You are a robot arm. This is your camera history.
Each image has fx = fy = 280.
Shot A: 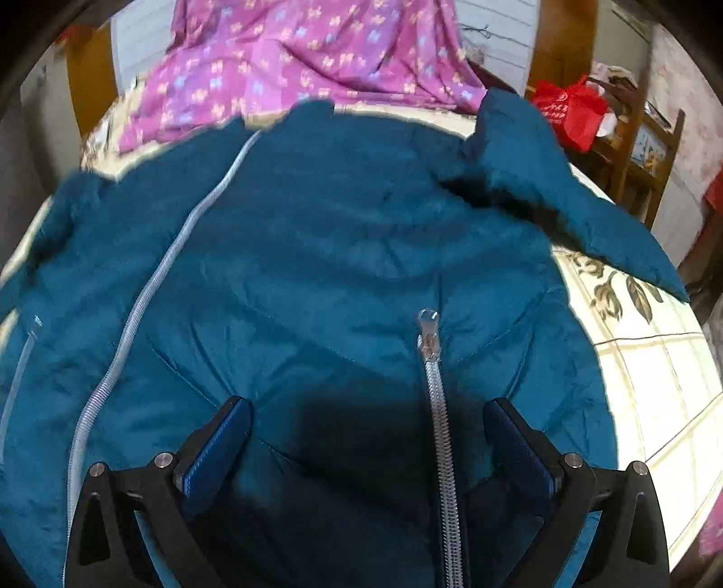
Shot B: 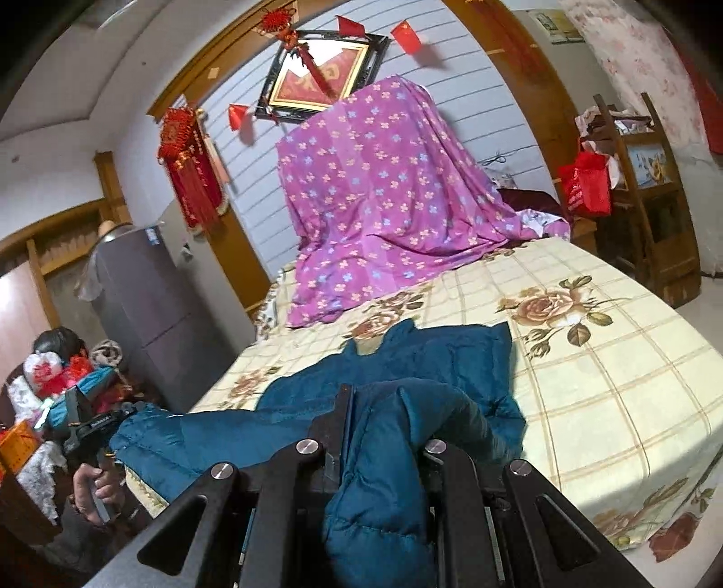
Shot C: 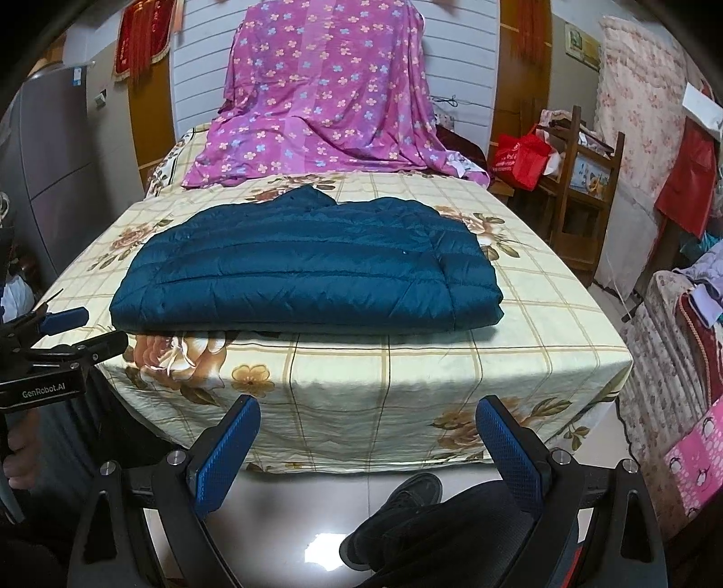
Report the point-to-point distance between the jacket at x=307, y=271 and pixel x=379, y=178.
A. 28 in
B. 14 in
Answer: A
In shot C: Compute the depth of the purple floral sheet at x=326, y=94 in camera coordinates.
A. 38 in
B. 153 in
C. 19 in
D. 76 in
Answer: A
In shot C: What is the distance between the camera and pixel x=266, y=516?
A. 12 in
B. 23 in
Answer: B
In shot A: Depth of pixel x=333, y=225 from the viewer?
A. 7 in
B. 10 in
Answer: A
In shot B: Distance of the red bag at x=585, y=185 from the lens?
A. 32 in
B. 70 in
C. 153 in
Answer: A
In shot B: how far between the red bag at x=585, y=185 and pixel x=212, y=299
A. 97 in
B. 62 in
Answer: A
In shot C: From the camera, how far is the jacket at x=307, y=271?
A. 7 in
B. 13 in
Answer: B
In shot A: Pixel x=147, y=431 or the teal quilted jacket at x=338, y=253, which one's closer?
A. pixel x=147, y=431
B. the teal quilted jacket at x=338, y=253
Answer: A
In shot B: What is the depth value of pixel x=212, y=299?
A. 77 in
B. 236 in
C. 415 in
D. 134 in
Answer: A
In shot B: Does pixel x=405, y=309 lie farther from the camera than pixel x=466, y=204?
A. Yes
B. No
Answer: B
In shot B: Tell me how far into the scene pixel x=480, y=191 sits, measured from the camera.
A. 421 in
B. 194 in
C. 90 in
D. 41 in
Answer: D
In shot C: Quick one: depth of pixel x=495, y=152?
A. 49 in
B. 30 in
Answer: A
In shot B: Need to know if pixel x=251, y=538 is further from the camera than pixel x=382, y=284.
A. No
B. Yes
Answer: A
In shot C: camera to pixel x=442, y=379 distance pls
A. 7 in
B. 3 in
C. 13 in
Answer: C
